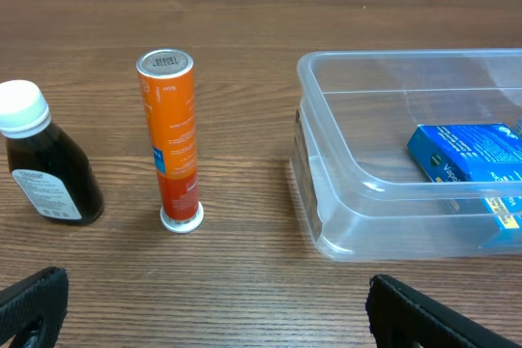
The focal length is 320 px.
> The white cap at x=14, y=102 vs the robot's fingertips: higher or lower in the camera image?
higher
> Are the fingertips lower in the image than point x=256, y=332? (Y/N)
N
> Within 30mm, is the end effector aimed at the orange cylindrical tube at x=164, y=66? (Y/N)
N
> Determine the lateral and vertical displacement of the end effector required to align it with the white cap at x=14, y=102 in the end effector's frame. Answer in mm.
left: 109mm and up: 33mm
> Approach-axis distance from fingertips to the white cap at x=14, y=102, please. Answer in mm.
98mm
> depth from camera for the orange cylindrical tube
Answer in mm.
149mm
